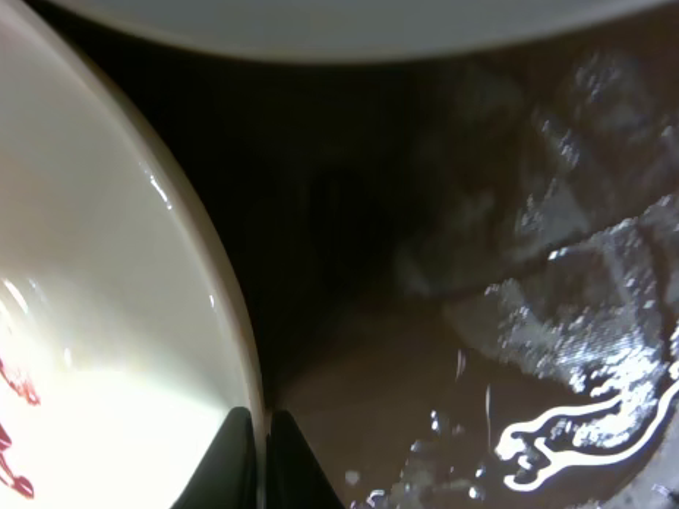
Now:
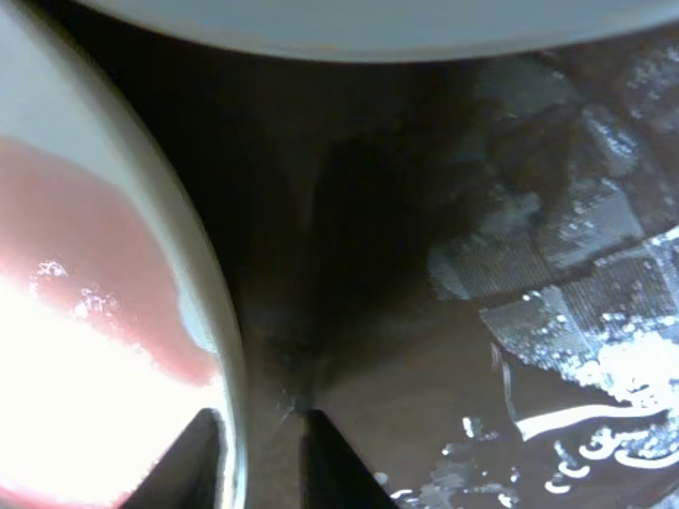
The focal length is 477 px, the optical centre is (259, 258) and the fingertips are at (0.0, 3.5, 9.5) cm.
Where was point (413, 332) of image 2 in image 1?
[380, 331]
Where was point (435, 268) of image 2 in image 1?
[400, 267]
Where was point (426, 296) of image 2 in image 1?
[391, 294]
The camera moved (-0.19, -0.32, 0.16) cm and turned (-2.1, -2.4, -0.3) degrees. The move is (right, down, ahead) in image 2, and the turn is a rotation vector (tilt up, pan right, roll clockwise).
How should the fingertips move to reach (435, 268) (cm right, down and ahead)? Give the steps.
Same point in image 1: (400, 267)
Lens distortion: small
Without the rotation = (400, 267) rotated by (2.1, 2.4, 0.3) degrees = (422, 250)
Parallax in y = 250 − 268 = -18 px
Pixels from centre = 250 − 258 = -8 px
Depth = (focal length × move down − pixels from centre × move ahead) ÷ parallax = (477 × (-0.32) − (-8) × 0.16) ÷ (-18) = (-152.64 − (-1.28)) ÷ (-18) = -151.36 ÷ (-18) = 8.4 cm
Right of the camera = (x − centre x) × depth ÷ focal length = (435 − 259) × 8.4 ÷ 477 = 3.1 cm
Down from the camera = (y − centre y) × depth ÷ focal length = (268 − 258) × 8.4 ÷ 477 = 0.2 cm
Offset = (right, down, depth) − fingertips = (3.1, 0.2, 8.4) − (0.0, 3.5, 9.5) = (3.1, -3.3, -1.1) cm
Between the fingers? no
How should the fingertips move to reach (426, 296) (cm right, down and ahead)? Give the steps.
Same point in image 1: (391, 294)
Lens distortion: small
Without the rotation = (391, 294) rotated by (2.1, 2.4, 0.3) degrees = (412, 278)
Parallax in y = 278 − 296 = -18 px
Pixels from centre = 278 − 258 = 20 px
Depth = (focal length × move down − pixels from centre × move ahead) ÷ parallax = (477 × (-0.32) − 20 × 0.16) ÷ (-18) = (-152.64 − 3.2) ÷ (-18) = -155.84 ÷ (-18) = 8.7 cm
Right of the camera = (x − centre x) × depth ÷ focal length = (426 − 259) × 8.7 ÷ 477 = 3.0 cm
Down from the camera = (y − centre y) × depth ÷ focal length = (296 − 258) × 8.7 ÷ 477 = 0.7 cm
Offset = (right, down, depth) − fingertips = (3.0, 0.7, 8.7) − (0.0, 3.5, 9.5) = (3.0, -2.8, -0.8) cm
Between the fingers? no
